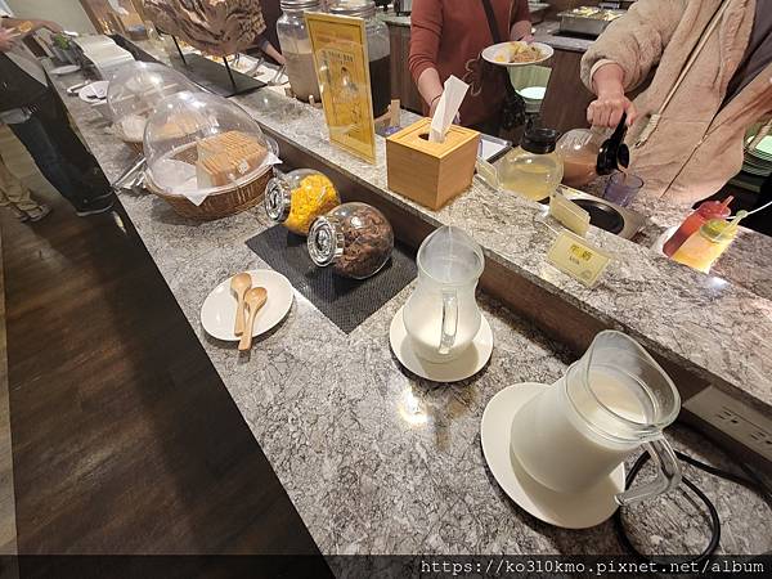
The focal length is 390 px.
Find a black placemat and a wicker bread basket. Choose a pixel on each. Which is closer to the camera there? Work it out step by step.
Black placemat: pixel (331, 284), depth ≈ 75.4 cm
Wicker bread basket: pixel (215, 200), depth ≈ 88.2 cm
Comparison: 75.4 < 88.2
Closer to the camera: black placemat
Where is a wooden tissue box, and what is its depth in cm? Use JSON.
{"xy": [431, 164], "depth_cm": 64.9}
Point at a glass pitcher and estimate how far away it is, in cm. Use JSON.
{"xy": [600, 421], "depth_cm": 41.8}
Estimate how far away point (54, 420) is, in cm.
123.6
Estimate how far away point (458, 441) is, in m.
0.548
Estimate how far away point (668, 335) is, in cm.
50.4
